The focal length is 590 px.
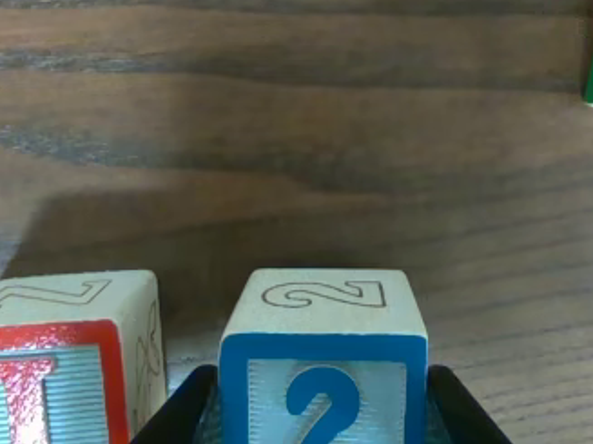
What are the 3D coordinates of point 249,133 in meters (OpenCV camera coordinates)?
(-0.009, -0.017, 0.112)

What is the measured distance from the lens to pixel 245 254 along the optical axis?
11.5 cm

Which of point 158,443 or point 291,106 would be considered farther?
point 291,106

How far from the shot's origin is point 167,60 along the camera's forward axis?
0.357ft

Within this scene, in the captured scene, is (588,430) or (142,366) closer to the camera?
(142,366)

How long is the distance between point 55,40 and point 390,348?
8.0cm

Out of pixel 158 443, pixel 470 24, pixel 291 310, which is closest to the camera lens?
pixel 158 443

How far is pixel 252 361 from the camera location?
3.26 inches

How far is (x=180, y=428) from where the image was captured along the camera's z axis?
74 mm

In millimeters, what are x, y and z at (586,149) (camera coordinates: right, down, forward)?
(59, -15, 116)

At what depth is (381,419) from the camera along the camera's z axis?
0.083 m

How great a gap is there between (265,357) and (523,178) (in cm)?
6.6

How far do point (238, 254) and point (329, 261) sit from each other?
0.018m

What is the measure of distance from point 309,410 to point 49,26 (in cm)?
8.1

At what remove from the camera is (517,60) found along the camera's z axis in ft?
0.370

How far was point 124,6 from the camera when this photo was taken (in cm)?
10.7

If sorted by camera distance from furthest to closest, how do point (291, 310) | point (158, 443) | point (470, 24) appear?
point (470, 24) → point (291, 310) → point (158, 443)

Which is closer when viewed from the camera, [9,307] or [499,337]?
[9,307]

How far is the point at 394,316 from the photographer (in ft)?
0.290

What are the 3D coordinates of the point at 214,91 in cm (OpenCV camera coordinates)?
(-1.5, -2.5, 11.0)

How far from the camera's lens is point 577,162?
11.7cm

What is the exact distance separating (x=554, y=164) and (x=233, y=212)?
65 millimetres
